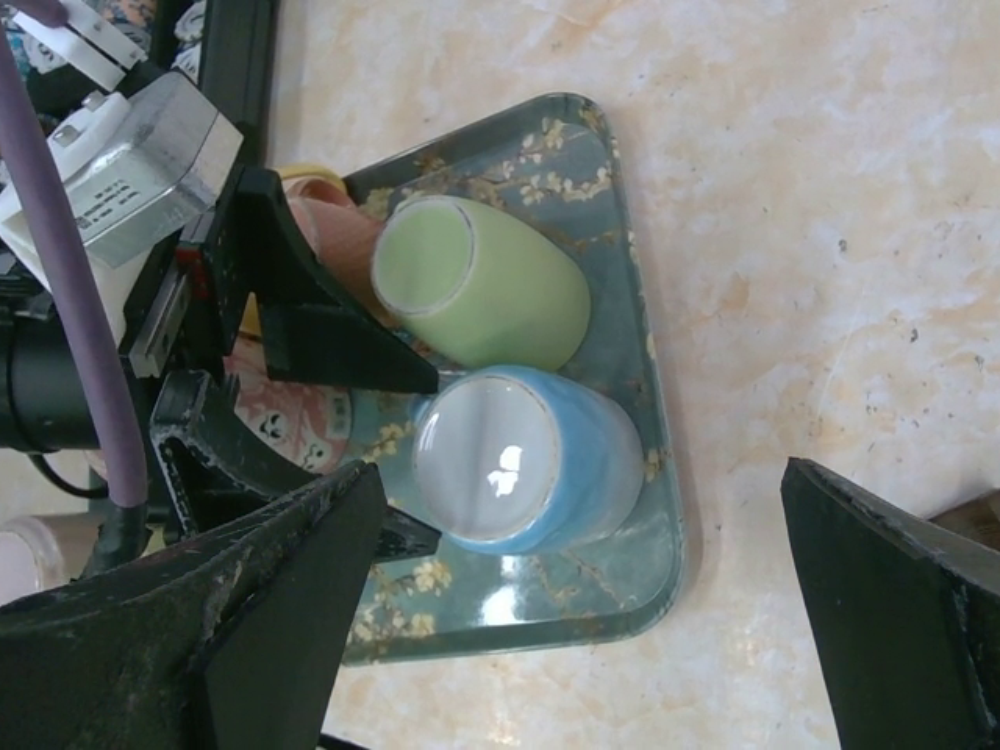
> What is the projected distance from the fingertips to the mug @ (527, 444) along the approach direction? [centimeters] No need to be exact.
8 cm
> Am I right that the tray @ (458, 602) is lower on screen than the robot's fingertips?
yes
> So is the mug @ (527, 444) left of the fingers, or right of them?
left
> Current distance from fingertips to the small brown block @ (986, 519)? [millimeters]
208 mm
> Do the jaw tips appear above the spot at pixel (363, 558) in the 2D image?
yes
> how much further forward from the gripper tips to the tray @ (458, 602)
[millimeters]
70 mm
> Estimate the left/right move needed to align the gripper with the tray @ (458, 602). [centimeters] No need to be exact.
left: 8 cm
